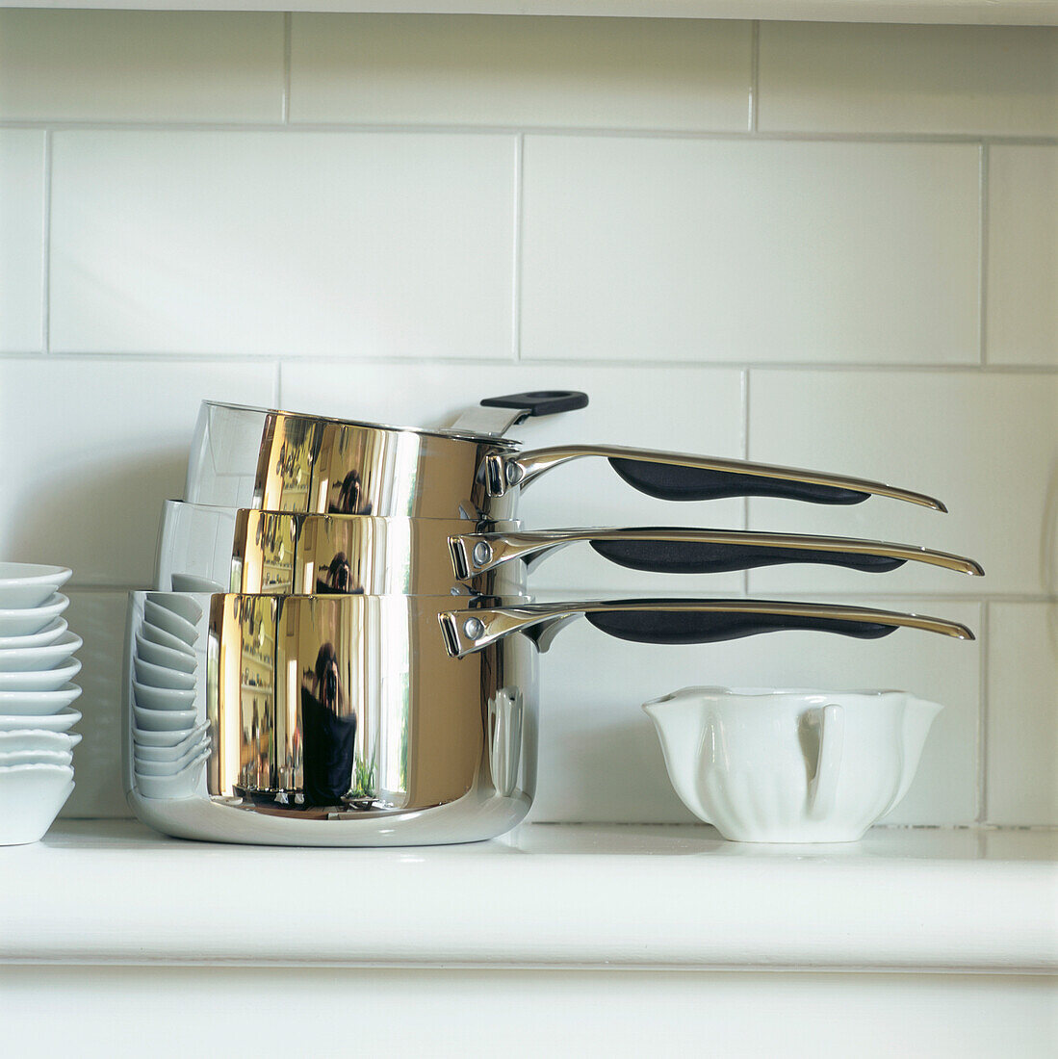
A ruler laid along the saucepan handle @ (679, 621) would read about 23.6 cm.
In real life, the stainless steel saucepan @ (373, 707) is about 37.4 cm long.
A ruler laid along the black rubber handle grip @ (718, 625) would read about 14.2 cm.
